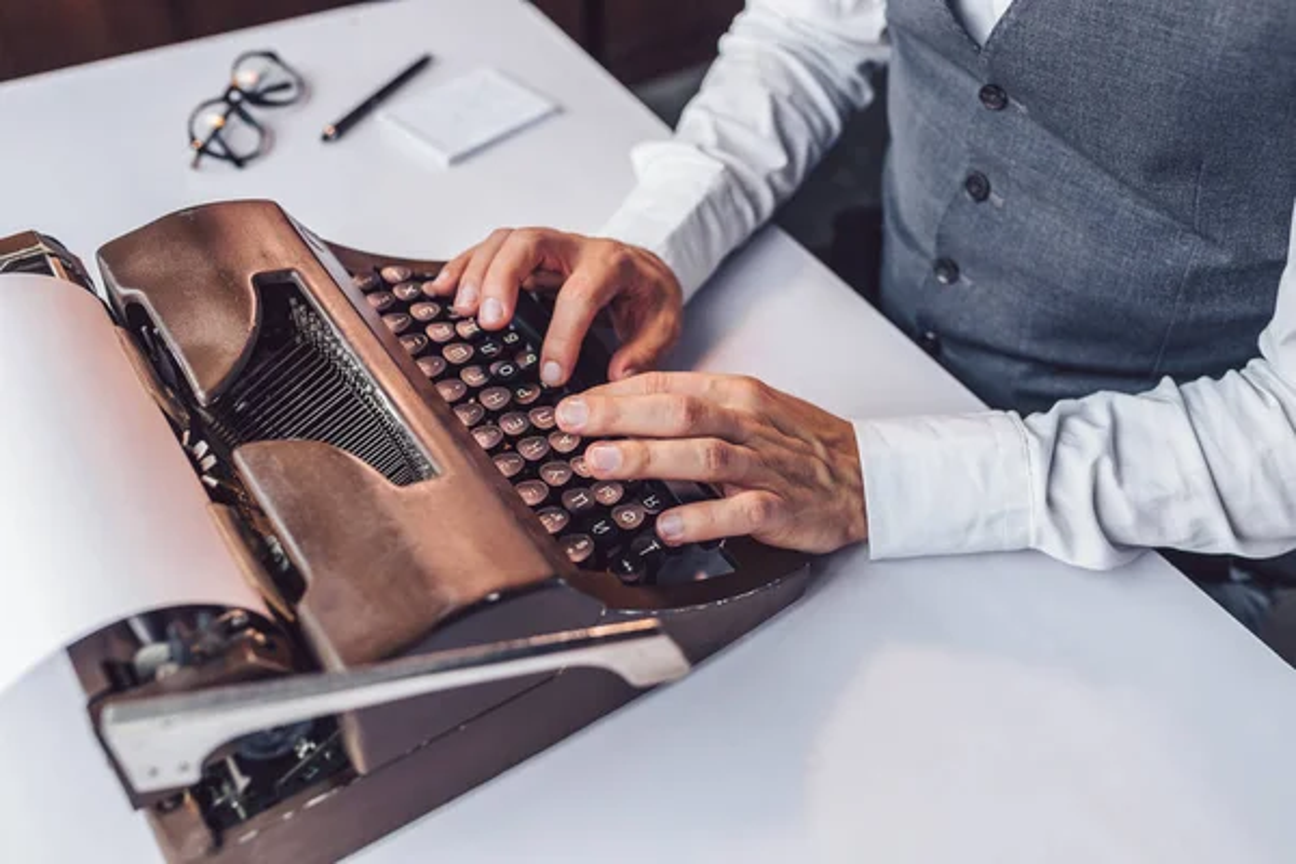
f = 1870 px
Query: Measure the small notepad seen at (467, 113) for me, longest side. Use metres. Digits only.
Result: 0.12
Query: How far does the eyeglasses seen at (236, 104) sit from the small notepad seen at (467, 113) (metres)? Digits only.
Result: 0.16
Query: Determine the distance from the pen seen at (374, 100) to the typewriter keyboard seen at (525, 430). Use metres. Digits only.
Result: 0.40
Query: Say which is nearer to the lens: the small notepad seen at (467, 113) or the typewriter keyboard seen at (525, 430).
Result: typewriter keyboard
